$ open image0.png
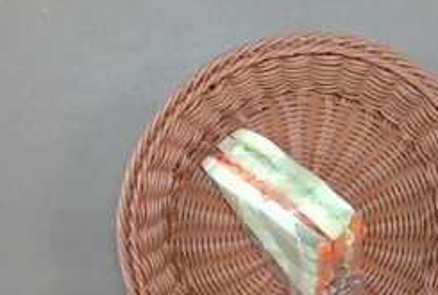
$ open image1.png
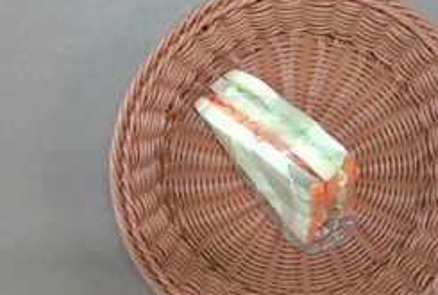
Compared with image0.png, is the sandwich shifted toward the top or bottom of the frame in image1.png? Top
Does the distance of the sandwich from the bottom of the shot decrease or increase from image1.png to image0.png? Decrease
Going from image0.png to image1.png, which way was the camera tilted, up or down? Down
